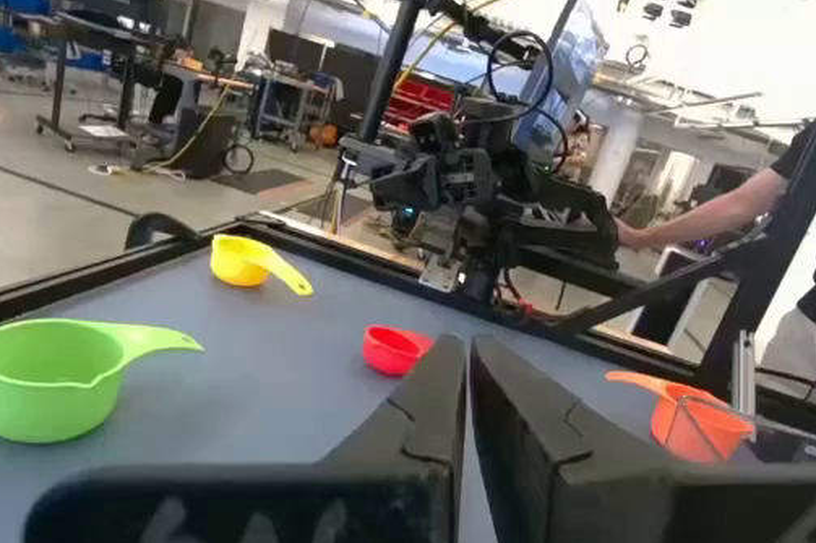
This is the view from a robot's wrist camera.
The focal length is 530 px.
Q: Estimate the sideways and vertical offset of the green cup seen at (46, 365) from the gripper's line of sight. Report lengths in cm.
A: Move 25.9 centimetres to the left and 12.5 centimetres down to align with the green cup seen at (46, 365).
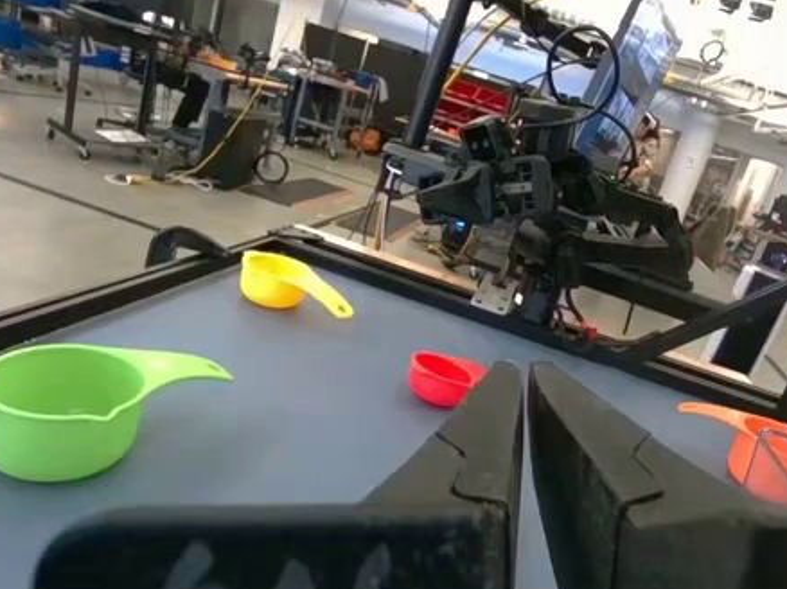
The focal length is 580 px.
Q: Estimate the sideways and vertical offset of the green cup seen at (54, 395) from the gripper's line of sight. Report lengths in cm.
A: Move 26.1 centimetres to the left and 12.5 centimetres down to align with the green cup seen at (54, 395).
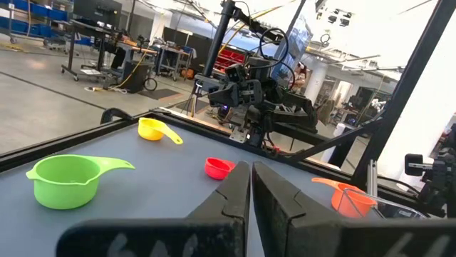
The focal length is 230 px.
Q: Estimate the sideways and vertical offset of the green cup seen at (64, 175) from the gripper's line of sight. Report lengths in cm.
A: Move 26.1 centimetres to the left and 12.5 centimetres down to align with the green cup seen at (64, 175).
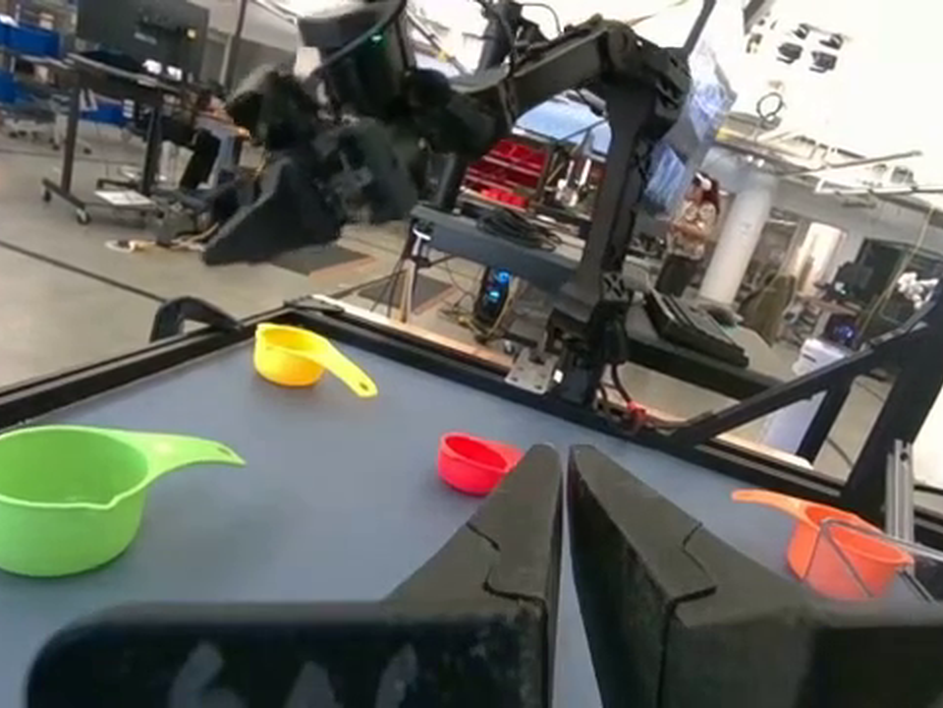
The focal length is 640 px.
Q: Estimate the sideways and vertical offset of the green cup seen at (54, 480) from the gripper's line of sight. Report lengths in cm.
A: Move 25.9 centimetres to the left and 12.4 centimetres down to align with the green cup seen at (54, 480).
